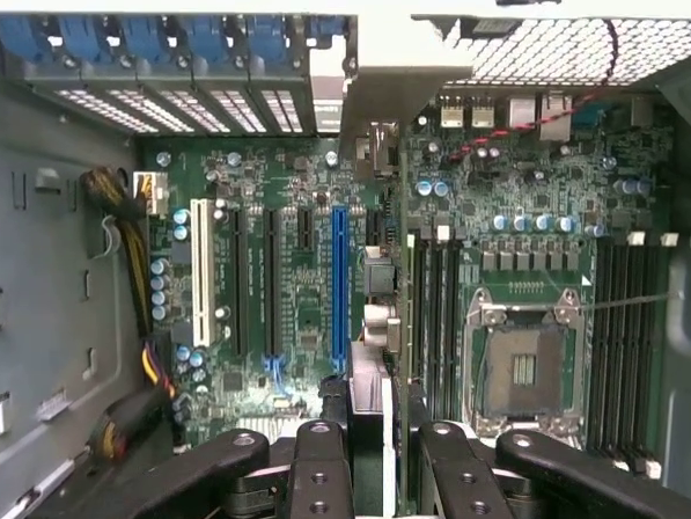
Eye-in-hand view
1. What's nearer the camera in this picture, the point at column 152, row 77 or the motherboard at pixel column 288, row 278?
the point at column 152, row 77
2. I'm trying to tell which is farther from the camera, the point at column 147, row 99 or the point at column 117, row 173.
the point at column 117, row 173
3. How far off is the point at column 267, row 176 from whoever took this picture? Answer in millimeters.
273 millimeters
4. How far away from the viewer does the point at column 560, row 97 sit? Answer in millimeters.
245 millimeters
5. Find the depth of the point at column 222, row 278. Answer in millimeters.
276 millimeters
